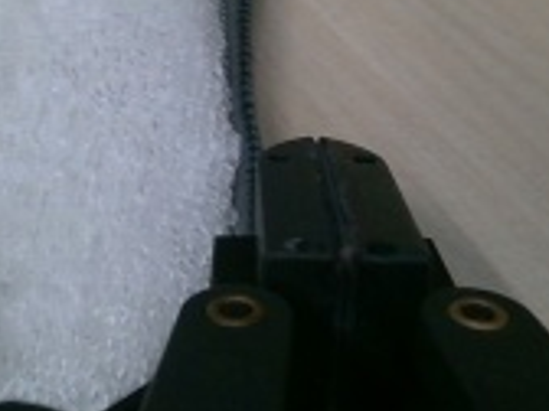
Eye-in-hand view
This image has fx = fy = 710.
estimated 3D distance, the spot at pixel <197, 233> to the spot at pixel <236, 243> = 3.6 cm
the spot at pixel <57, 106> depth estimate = 13.4 cm
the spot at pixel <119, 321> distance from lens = 12.0 cm
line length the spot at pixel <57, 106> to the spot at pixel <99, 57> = 1.3 cm
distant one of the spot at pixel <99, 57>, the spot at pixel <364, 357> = the spot at pixel <99, 57>
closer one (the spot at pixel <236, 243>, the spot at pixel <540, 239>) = the spot at pixel <236, 243>
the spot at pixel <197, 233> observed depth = 12.4 cm
